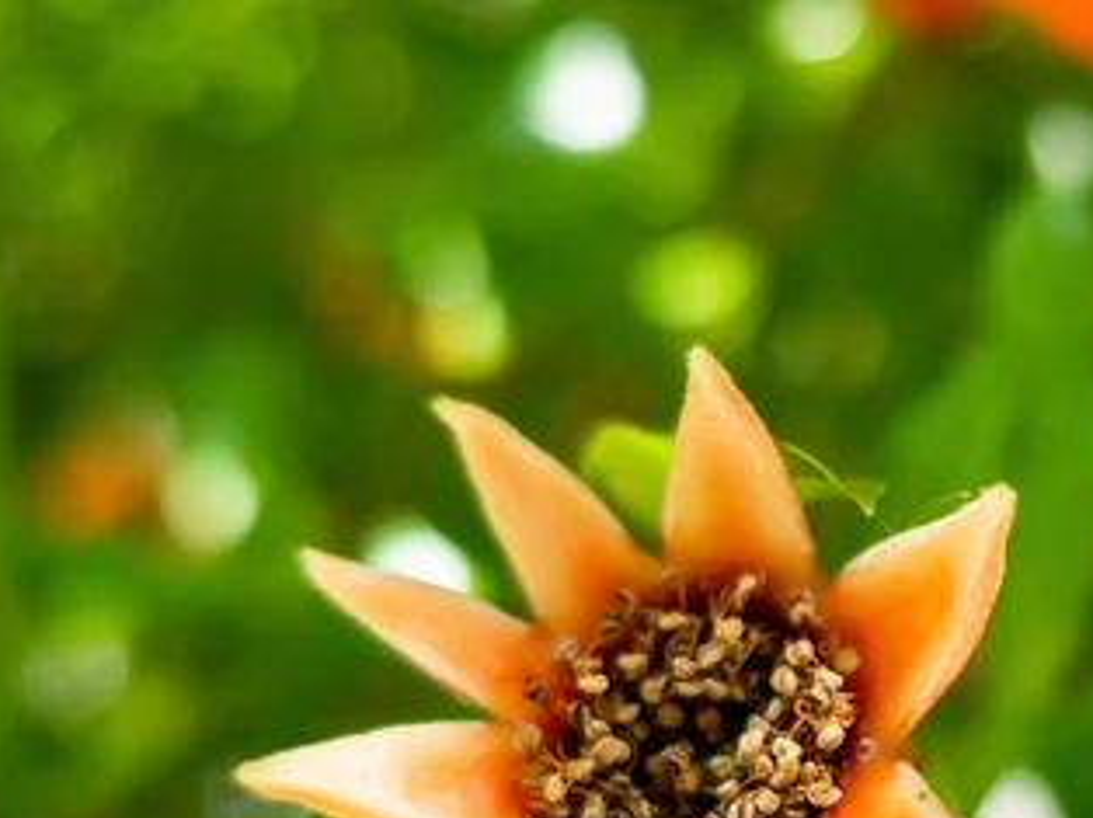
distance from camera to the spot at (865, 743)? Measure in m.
0.169
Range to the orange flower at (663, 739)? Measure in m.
0.181
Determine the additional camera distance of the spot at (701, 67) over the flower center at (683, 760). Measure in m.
0.090
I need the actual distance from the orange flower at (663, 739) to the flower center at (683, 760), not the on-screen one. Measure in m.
0.002
